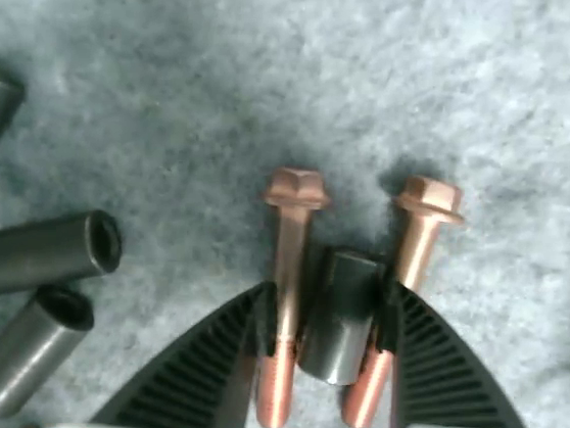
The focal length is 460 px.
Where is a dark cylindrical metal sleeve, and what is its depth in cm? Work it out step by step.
Pixel: (54, 322)
Endpoints: (3, 331), (50, 374)
Apparent size = sqrt((50 - 3)^2 + (374 - 331)^2) = 64 px
True size: about 1.6 cm
Depth = focal length * true size / apparent size = 460 * 1.6 / 64 = 11.5 cm
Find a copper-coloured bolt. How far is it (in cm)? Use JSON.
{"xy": [295, 190], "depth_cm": 11.0}
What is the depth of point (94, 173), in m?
0.126
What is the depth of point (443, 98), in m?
0.124
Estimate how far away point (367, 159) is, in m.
0.125
